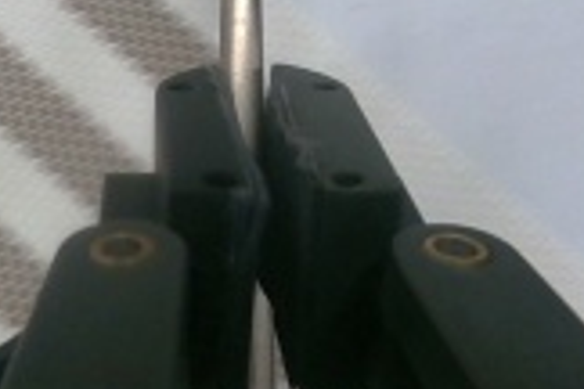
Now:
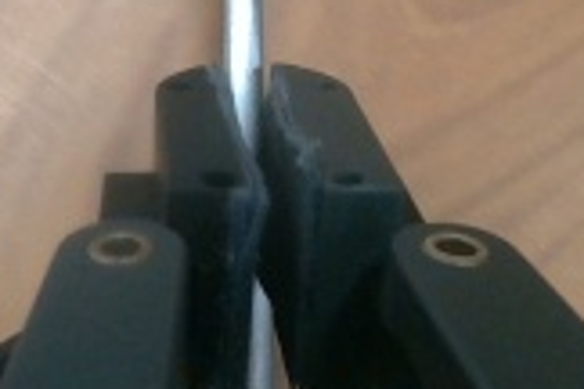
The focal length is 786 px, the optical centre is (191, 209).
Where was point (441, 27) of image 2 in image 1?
out of view
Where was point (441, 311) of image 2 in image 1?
on the gripper
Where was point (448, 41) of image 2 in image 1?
out of view
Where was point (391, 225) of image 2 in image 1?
on the gripper
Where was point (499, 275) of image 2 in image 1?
on the gripper
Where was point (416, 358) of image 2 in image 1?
on the gripper
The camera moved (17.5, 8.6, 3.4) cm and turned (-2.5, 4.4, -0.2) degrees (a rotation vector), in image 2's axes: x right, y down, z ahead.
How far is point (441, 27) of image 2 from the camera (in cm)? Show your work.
Match in image 1: out of view, so can't triangulate
Depth by eye: about 12.4 cm
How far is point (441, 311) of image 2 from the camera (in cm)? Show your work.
Match in image 1: it moves with the camera, so can't triangulate
Depth by eye: about 6.9 cm
